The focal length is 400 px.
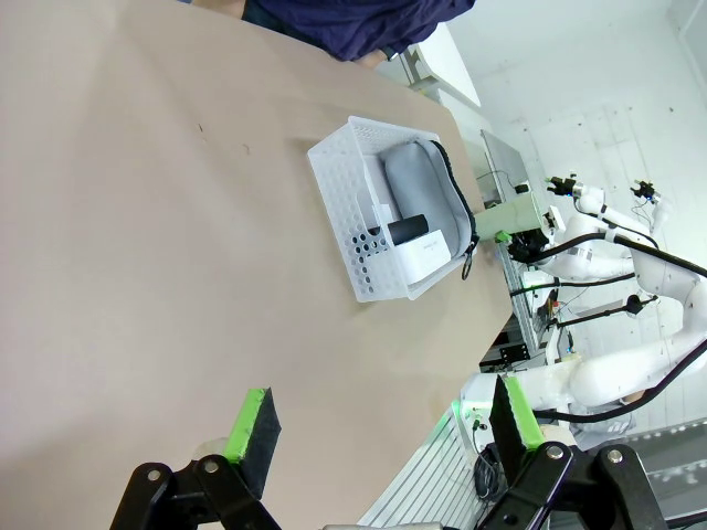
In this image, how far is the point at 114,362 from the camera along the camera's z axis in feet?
0.766

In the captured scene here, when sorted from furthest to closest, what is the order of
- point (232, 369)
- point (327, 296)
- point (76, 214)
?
1. point (327, 296)
2. point (232, 369)
3. point (76, 214)

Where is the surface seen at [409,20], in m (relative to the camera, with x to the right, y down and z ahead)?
(0.091, -0.407, 0.560)

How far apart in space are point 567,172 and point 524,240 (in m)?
1.915

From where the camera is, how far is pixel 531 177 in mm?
2582

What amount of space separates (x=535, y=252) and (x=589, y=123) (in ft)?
6.520

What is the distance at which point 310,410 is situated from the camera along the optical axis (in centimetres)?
37.2

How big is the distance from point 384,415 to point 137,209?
356 mm

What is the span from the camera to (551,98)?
7.743 ft

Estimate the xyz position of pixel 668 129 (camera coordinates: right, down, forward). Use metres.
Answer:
(2.090, -0.936, 1.951)

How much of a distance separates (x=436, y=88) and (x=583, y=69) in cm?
161.9

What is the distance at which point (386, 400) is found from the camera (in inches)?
18.61

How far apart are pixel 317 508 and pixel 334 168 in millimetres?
365

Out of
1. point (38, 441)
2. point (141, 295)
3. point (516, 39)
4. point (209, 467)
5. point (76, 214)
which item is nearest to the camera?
point (209, 467)

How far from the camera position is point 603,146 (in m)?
2.247

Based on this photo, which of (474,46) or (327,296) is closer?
(327,296)

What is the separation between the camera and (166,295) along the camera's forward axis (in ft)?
0.919

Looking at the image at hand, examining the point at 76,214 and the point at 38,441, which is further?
the point at 76,214

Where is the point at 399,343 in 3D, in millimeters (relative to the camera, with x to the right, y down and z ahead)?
(62, 98, 530)

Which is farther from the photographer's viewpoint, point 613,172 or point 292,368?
point 613,172

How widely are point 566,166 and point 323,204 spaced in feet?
8.362

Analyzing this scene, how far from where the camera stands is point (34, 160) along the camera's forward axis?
20.8cm

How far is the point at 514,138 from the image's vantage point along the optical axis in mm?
2588
